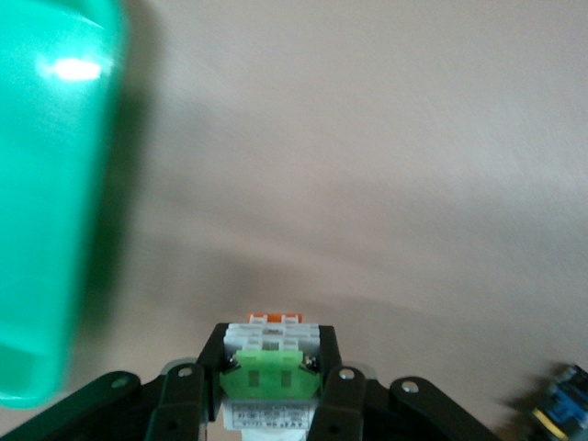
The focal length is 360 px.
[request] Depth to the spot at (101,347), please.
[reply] 22.8 cm
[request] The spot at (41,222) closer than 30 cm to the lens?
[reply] yep
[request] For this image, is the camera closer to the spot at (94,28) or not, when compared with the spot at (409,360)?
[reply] yep
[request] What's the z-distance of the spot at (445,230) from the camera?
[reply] 19.5 cm
